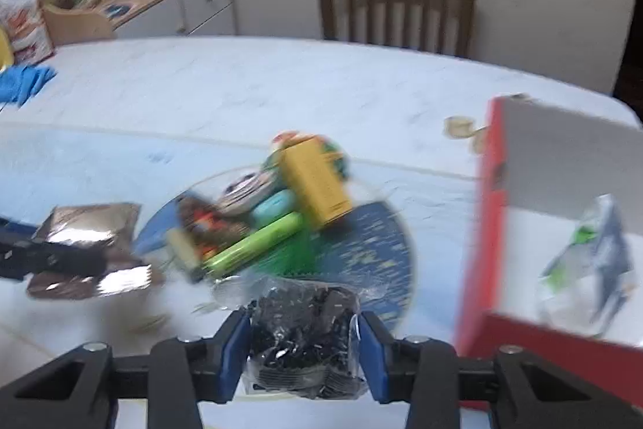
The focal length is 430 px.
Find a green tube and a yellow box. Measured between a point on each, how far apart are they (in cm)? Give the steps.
Green tube: at (274, 233), depth ≈ 35.5 cm
Yellow box: at (306, 170), depth ≈ 35.5 cm
Difference in the image plane ≈ 5.8 cm
Depth difference = 35.5 - 35.5 = 0.0 cm
Total distance = sqrt(difference in the image plane^2 + depth difference^2) = sqrt(5.8^2 + 0.0^2) = 5.8 cm
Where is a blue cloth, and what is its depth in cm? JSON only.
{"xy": [16, 83], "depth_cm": 64.6}
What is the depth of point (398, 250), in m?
0.354
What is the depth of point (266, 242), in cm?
35.2
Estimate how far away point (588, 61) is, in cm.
109.9
